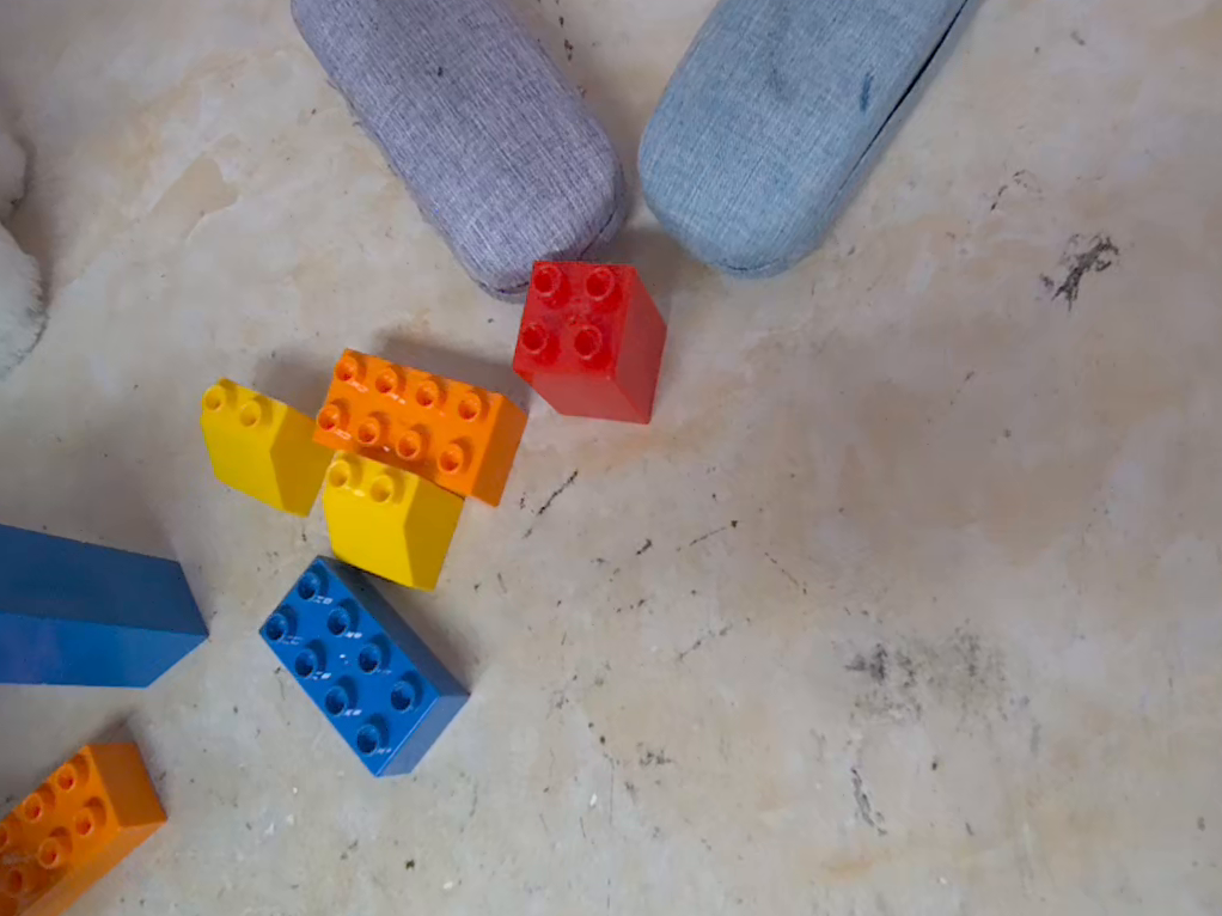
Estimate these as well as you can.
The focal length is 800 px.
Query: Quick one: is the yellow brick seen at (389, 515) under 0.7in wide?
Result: nope
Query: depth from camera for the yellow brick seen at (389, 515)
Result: approximately 9.8in
